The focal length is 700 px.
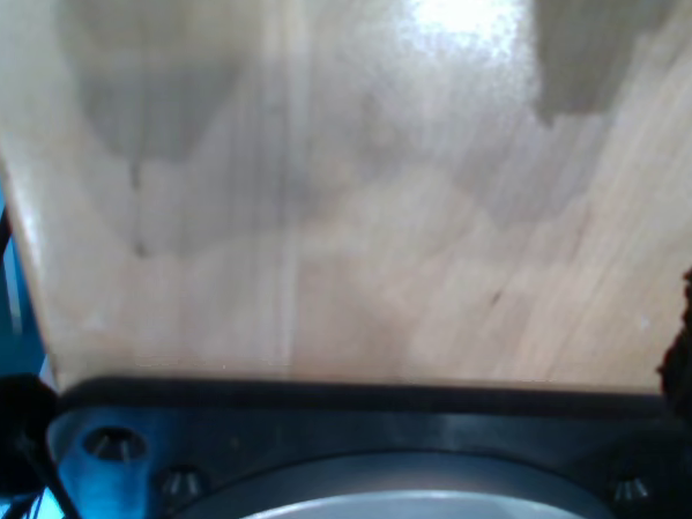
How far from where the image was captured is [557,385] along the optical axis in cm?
14.2

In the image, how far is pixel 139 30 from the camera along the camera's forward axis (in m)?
0.090

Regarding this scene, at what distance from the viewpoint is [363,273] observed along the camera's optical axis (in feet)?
0.391

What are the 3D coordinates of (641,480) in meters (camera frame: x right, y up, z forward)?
(0.066, -0.049, 0.157)

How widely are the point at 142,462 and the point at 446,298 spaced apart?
7.1cm

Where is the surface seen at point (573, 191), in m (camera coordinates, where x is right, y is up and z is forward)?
(0.035, 0.011, 0.110)

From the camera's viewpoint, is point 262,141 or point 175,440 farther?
point 175,440

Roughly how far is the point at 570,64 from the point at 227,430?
0.296 ft

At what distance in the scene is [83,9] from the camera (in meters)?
0.088

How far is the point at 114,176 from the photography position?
0.104 meters

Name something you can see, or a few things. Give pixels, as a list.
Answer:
- silver ring (380, 491)

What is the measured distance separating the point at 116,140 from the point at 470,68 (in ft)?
0.165

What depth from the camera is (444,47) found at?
0.093 metres

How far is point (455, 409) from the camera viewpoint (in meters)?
0.139

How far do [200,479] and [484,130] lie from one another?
94mm

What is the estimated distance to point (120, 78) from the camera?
0.308ft

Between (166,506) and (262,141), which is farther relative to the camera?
(166,506)

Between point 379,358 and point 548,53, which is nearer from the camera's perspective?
point 548,53
